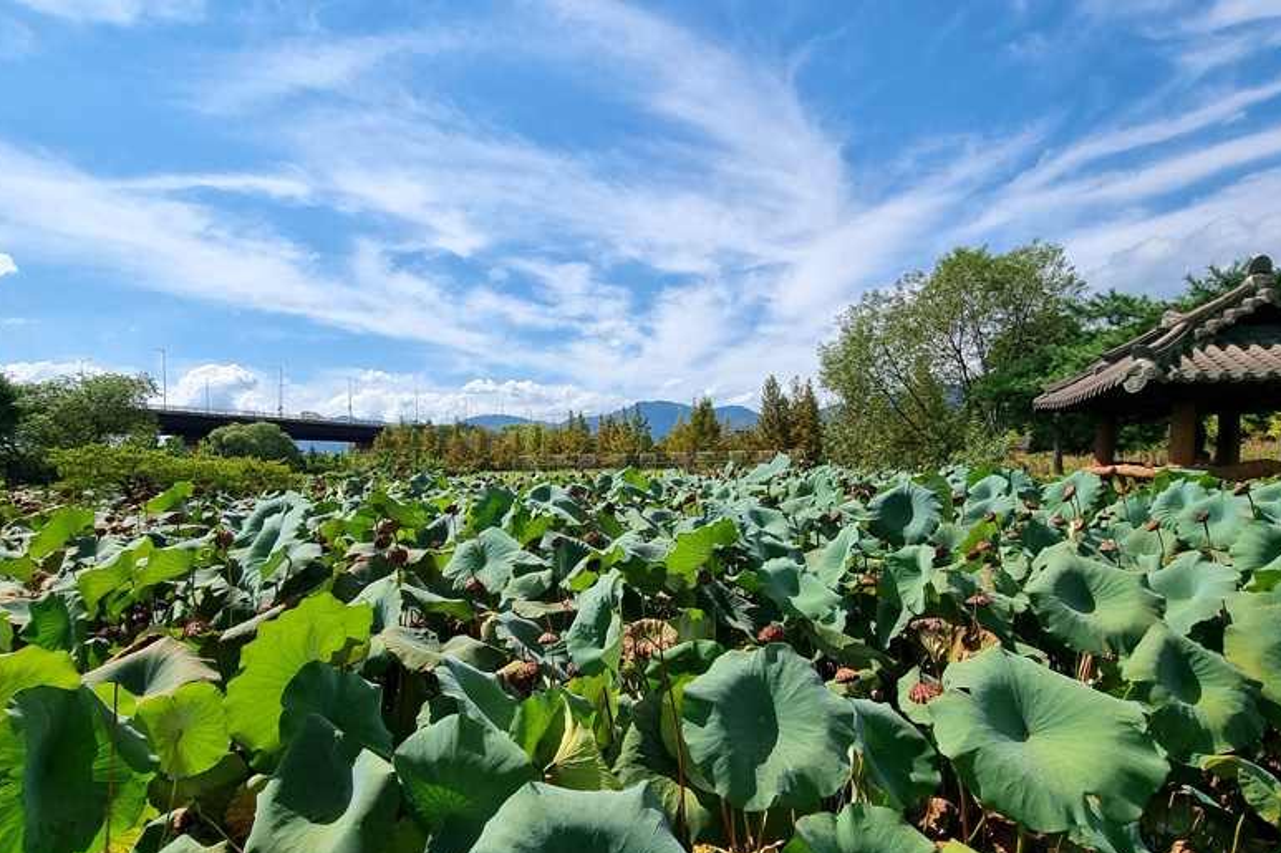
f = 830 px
real distance the spot at (769, 704) to the green lotus leaf seen at (1043, 742): 0.50 meters.
d(the spot at (227, 721), the spot at (178, 759)): 0.11 meters.
measured depth of the green lotus leaf seen at (1043, 742): 1.50 meters.
the spot at (227, 721) distance from viewpoint: 1.51 meters.
depth reading for the spot at (178, 759): 1.50 meters.
depth reading for the spot at (769, 704): 1.51 meters.
